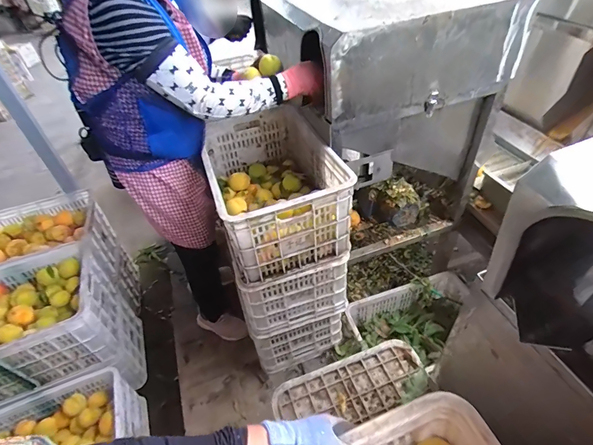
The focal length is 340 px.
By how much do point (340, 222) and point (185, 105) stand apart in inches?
19.60

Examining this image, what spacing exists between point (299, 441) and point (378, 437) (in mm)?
110

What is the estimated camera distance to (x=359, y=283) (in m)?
1.834

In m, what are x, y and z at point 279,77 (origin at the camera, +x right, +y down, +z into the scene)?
(-0.044, -0.387, 0.905)

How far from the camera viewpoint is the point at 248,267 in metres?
0.922

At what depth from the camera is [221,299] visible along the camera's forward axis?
1676 millimetres

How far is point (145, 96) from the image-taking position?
81.5 centimetres

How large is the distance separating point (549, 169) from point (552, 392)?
0.570 metres

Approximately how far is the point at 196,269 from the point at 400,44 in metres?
1.284

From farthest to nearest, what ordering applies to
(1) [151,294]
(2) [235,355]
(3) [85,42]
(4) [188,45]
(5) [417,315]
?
1. (1) [151,294]
2. (5) [417,315]
3. (2) [235,355]
4. (4) [188,45]
5. (3) [85,42]

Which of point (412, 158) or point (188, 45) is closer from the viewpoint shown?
point (188, 45)

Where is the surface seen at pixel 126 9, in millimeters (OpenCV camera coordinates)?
(-319, -398, 636)

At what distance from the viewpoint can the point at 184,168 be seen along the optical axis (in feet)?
3.354

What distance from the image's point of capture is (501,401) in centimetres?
73.4

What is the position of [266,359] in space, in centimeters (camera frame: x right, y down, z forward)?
(-11.3, 51.8, 128.0)

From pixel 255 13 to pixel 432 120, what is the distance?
89.9 centimetres

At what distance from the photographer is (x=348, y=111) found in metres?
0.933

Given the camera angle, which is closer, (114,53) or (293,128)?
(114,53)

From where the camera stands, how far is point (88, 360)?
1.132m

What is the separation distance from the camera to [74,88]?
76.6 cm

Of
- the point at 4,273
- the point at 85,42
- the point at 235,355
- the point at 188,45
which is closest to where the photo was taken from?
the point at 85,42

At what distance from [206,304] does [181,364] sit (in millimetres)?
361
